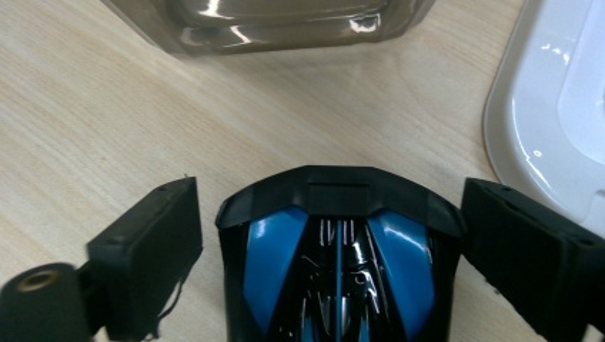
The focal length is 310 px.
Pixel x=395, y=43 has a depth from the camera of 13.3 cm.
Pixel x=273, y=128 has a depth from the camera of 12.8 cm.
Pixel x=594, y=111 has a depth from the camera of 11.1 cm.
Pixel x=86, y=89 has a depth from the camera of 13.6 cm.
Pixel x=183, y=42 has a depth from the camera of 13.8 cm.
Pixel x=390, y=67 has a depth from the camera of 13.1 cm.
